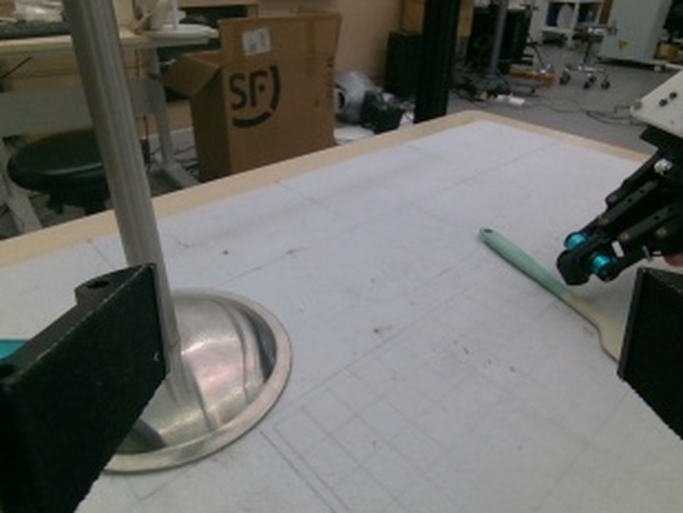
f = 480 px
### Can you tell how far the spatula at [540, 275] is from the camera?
roughly 38.0 cm

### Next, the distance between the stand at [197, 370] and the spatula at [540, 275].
roughly 26.8 cm

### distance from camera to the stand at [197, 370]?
roughly 28.3 cm

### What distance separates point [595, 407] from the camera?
roughly 27.3 cm

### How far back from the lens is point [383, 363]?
roughly 29.7 cm

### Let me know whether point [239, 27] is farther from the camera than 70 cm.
yes

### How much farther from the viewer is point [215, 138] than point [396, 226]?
roughly 131.6 cm

